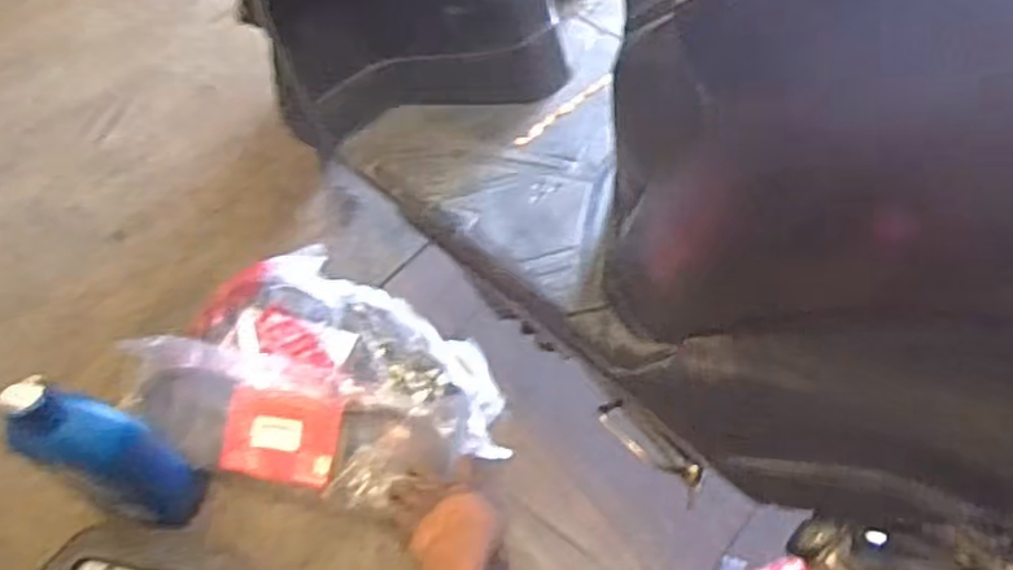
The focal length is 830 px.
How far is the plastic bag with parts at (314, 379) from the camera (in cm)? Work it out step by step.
Endpoints: (132, 396), (504, 396)
Actual size: about 41.8 cm
Size in pixels = 504 - 132 = 372 px
Distance from the camera = focal length * actual size / size in pixels = 830 * 41.8 / 372 = 93.3 cm
